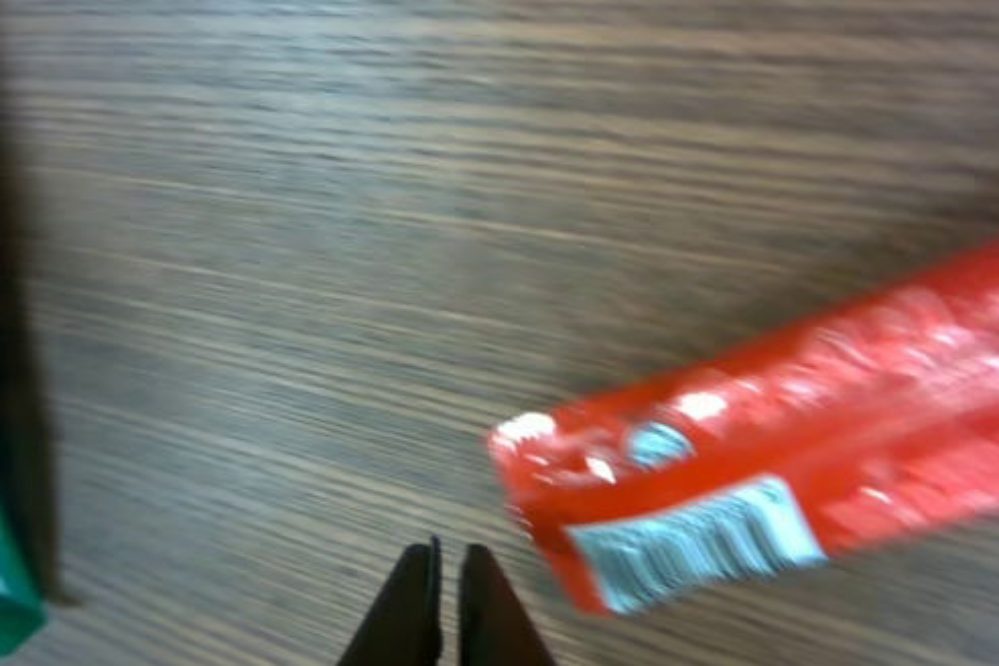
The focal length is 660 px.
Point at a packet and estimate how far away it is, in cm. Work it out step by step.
Position in the image: (898, 419)
Endpoints: (796, 325), (878, 543)
Size in the image = sqrt((878 - 796)**2 + (543 - 325)**2) = 233 px
Real size ~ 2.8 cm
Distance = focal length * real size / size in the image = 660 * 2.8 / 233 = 7.9 cm
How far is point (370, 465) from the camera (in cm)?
11.8
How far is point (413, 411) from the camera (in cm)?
11.1
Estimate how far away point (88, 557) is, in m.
0.157
